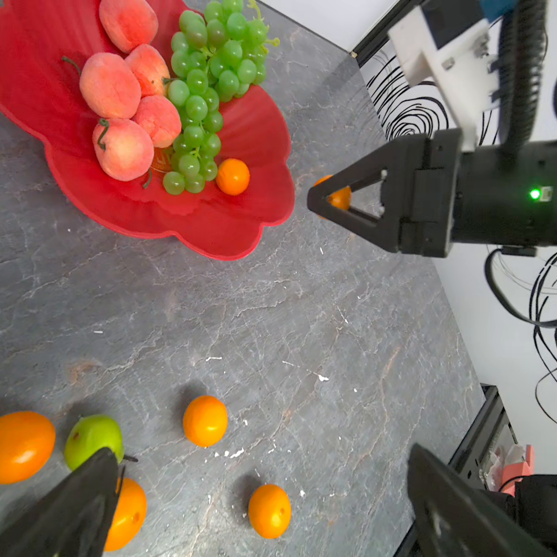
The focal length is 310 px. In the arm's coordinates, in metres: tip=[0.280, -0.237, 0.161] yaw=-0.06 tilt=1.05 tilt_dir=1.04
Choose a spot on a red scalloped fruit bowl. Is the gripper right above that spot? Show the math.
Red scalloped fruit bowl: pixel (21, 39)
Going straight down, the gripper lands at: (119, 442)
Offset right in the image ≈ -0.113 m
Offset up in the image ≈ 0.225 m
Image right, in the arm's axes = (cos(yaw), sin(yaw)) = (cos(-0.06), sin(-0.06)) = (0.998, -0.060)
Image up, in the arm's axes = (-sin(yaw), cos(yaw)) = (0.060, 0.998)
Move = offset right * image right + offset up * image up = -0.113 * (0.998, -0.060) + 0.225 * (0.060, 0.998) = (-0.099, 0.231) m
Target = tip + move = (0.280, -0.237) + (-0.099, 0.231) = (0.181, -0.006) m
Distance to move = sqrt((-0.099)^2 + 0.231^2) = 0.251 m
Lined up (within 0.02 m)? 0.251 >= 0.02, so no
